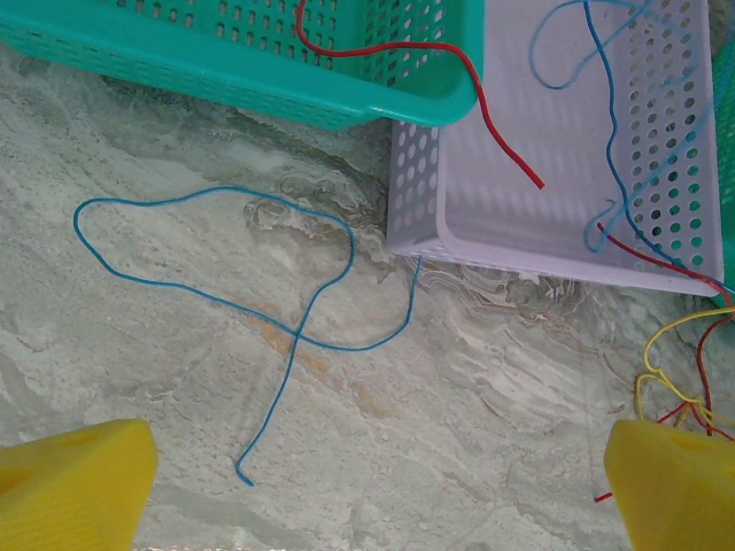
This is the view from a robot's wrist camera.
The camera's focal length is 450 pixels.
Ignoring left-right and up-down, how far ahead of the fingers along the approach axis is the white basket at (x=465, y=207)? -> 263 millimeters.
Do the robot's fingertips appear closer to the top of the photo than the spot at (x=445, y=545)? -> Yes.
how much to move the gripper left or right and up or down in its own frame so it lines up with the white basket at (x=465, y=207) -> Move the gripper 66 millimeters right and 28 millimeters down.
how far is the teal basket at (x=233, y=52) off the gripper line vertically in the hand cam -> 75 millimeters up.
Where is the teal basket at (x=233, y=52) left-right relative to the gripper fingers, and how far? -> From here, 58 millimeters left.
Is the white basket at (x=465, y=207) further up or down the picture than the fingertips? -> The white basket at (x=465, y=207) is further up in the picture.
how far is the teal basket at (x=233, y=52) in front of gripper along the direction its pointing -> The teal basket at (x=233, y=52): 128 millimeters.
